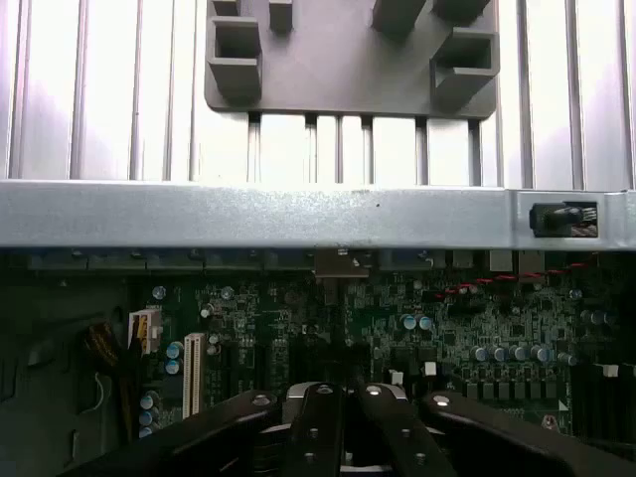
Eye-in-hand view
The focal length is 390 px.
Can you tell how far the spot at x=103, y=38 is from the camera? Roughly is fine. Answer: 0.27 meters
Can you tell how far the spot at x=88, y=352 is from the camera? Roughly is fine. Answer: 0.17 meters
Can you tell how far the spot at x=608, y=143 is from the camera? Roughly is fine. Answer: 0.29 meters
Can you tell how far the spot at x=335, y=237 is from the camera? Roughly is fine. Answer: 0.10 meters
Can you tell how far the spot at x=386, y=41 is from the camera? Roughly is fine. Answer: 0.28 meters
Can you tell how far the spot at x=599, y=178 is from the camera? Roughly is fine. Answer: 0.29 meters
